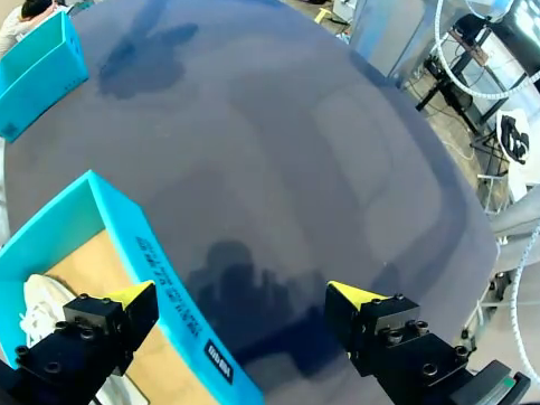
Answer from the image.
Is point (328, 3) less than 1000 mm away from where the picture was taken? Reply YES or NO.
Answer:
NO
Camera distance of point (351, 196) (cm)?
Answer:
39.1 cm
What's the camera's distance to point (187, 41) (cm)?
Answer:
46.8 cm
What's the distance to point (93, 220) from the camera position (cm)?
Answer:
27.1 cm
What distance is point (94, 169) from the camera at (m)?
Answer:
0.347 m
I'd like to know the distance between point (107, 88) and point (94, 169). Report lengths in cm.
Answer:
21.5 cm
